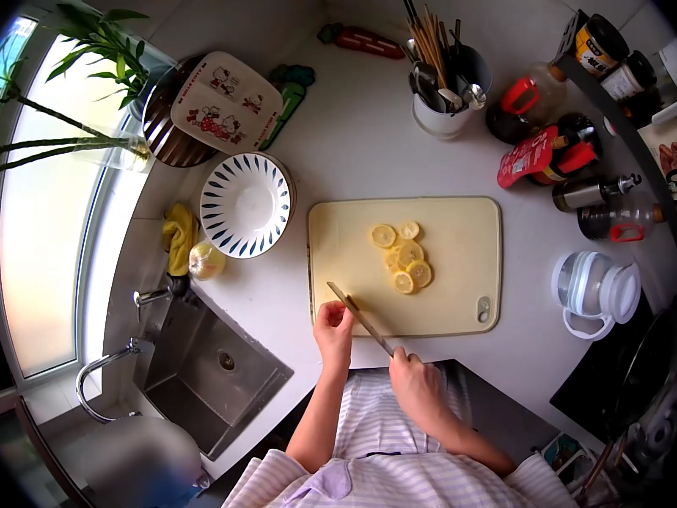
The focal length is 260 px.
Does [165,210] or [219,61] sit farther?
[165,210]

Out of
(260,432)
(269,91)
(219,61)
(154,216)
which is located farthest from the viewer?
(260,432)

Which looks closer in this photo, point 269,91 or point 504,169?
point 504,169

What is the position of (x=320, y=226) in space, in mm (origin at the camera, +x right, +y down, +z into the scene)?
(-37, -54, 516)

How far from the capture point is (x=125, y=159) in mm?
400

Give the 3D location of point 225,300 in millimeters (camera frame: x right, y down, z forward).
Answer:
(-273, 113, 581)

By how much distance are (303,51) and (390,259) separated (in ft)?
1.789

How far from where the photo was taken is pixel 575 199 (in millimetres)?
363

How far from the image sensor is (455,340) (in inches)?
18.95

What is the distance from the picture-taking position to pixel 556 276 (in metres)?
0.417

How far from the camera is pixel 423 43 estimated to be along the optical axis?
282 millimetres

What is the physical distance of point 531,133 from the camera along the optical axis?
14.18 inches

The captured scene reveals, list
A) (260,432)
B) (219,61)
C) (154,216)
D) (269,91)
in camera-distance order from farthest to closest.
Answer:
1. (260,432)
2. (154,216)
3. (269,91)
4. (219,61)

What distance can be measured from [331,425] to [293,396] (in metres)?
0.212

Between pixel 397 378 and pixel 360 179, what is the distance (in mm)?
366

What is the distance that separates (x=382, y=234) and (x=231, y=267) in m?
0.346

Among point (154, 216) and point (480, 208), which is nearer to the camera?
point (480, 208)

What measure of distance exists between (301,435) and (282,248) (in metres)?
0.367

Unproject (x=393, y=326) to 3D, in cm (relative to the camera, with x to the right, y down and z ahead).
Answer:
(10.9, 14.5, 50.2)

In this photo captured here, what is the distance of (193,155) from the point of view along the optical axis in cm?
48.3

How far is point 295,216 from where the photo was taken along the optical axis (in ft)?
1.718

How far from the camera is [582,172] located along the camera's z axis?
319mm

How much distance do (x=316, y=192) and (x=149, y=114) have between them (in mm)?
375
